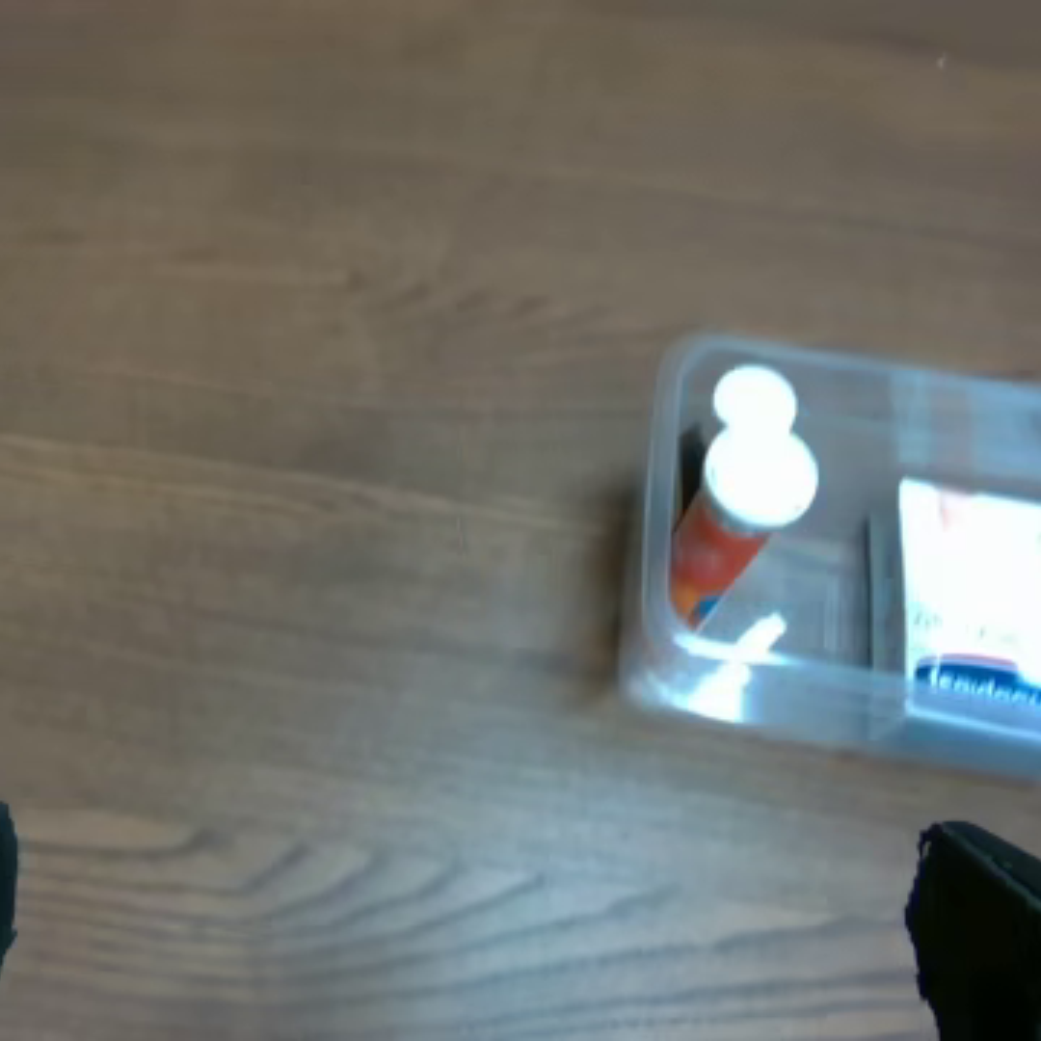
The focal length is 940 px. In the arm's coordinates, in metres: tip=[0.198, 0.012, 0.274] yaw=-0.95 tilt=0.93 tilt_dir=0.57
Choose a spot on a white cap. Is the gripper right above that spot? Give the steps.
White cap: at (761, 464)
Spot straight below the gripper: (397, 957)
Gap right in the image ≈ 0.103 m
Gap up in the image ≈ 0.133 m
Image right, in the arm's axes = (cos(yaw), sin(yaw)) = (cos(-0.95), sin(-0.95)) = (0.582, -0.813)
Image up, in the arm's axes = (-sin(yaw), cos(yaw)) = (0.813, 0.582)
Move = gap right * image right + gap up * image up = 0.103 * (0.582, -0.813) + 0.133 * (0.813, 0.582) = (0.168, -0.006) m
Goal = tip + move = (0.198, 0.012) + (0.168, -0.006) = (0.366, 0.006) m
Distance to move = sqrt(0.168^2 + (-0.006)^2) = 0.168 m
Lined up (within 0.02 m)? 0.168 >= 0.02, so no
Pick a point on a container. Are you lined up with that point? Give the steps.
Container: at (776, 675)
Spot straight below the gripper: (397, 957)
Gap right in the image ≈ 0.121 m
Gap up in the image ≈ 0.085 m
Image right, in the arm's axes = (cos(yaw), sin(yaw)) = (cos(-0.95), sin(-0.95)) = (0.582, -0.813)
Image up, in the arm's axes = (-sin(yaw), cos(yaw)) = (0.813, 0.582)
Move = gap right * image right + gap up * image up = 0.121 * (0.582, -0.813) + 0.085 * (0.813, 0.582) = (0.140, -0.049) m
Goal = tip + move = (0.198, 0.012) + (0.140, -0.049) = (0.338, -0.037) m
Distance to move = sqrt(0.140^2 + (-0.049)^2) = 0.148 m
Lined up (within 0.02 m)? 0.148 >= 0.02, so no
